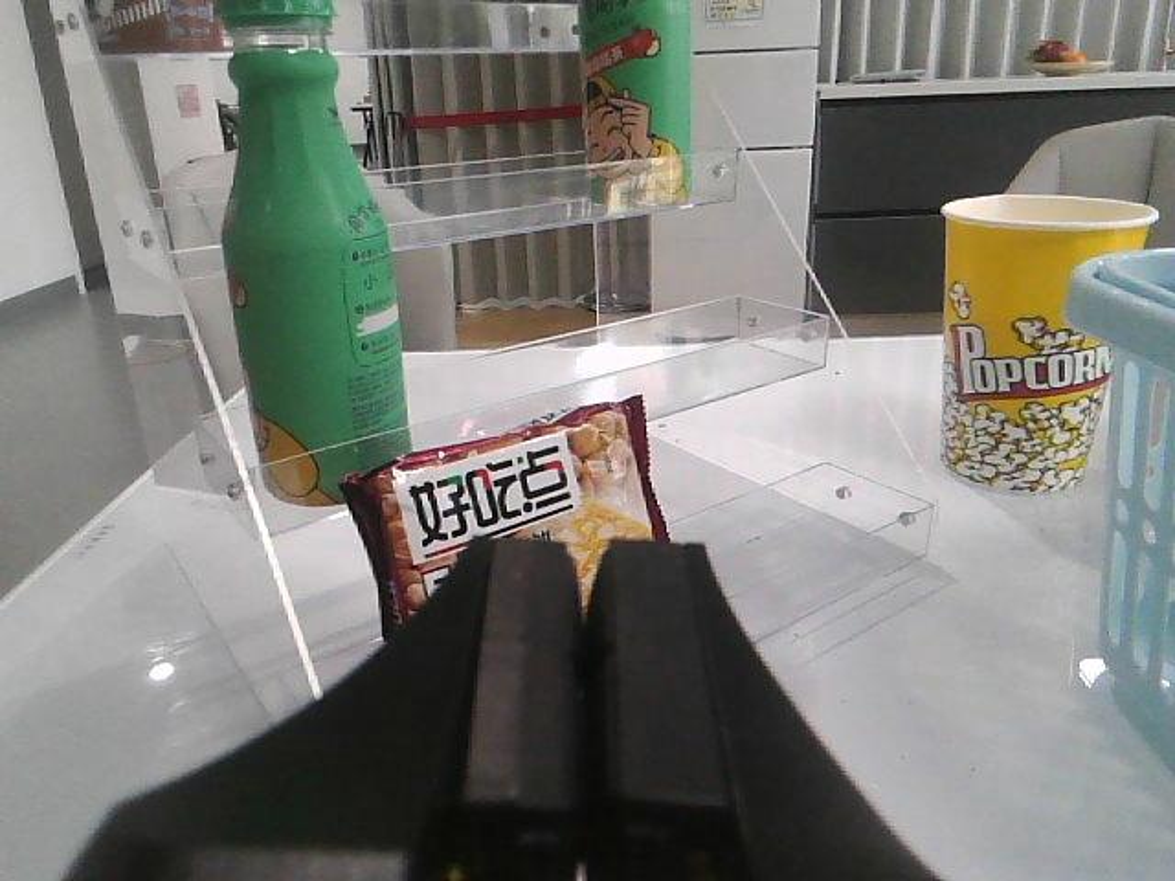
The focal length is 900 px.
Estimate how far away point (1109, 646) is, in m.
0.397
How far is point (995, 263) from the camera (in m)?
0.538
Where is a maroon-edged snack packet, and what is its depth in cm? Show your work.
Position in the image: (564, 478)
Endpoints: (371, 563), (650, 488)
Size in the image = √((650 - 371)² + (563 - 488)²) = 289 px
Physical size ≈ 12.9 cm
Distance = focal length · physical size / size in the image = 900 · 12.9 / 289 = 40.2 cm
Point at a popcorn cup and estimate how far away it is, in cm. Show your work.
Position in the image: (1025, 377)
Endpoints: (1050, 197), (1050, 490)
Size in the image = 490 - 197 = 293 px
Physical size ≈ 19.4 cm
Distance = focal length · physical size / size in the image = 900 · 19.4 / 293 = 59.6 cm
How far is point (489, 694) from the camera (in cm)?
8.2
